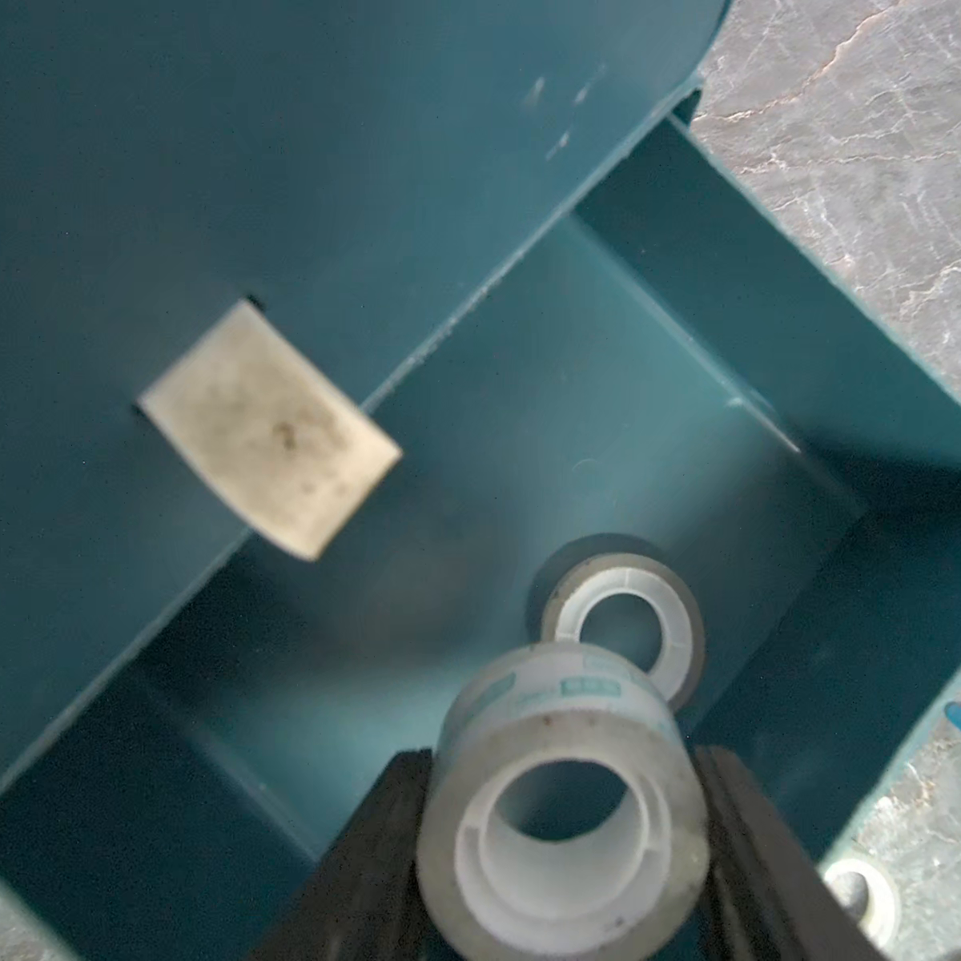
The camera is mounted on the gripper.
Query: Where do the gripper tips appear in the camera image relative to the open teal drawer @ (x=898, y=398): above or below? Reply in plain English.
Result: The gripper tips appear below the open teal drawer @ (x=898, y=398) in the camera image.
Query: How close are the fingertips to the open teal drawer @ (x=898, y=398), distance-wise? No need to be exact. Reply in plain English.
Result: The open teal drawer @ (x=898, y=398) sits 11 cm from the gripper's fingertips.
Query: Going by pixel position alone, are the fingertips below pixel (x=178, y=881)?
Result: No.
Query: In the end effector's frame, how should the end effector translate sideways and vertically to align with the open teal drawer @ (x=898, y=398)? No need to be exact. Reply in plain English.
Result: To center the open teal drawer @ (x=898, y=398) on the tool axis, the gripper moves 8 cm to the right and 4 cm up.
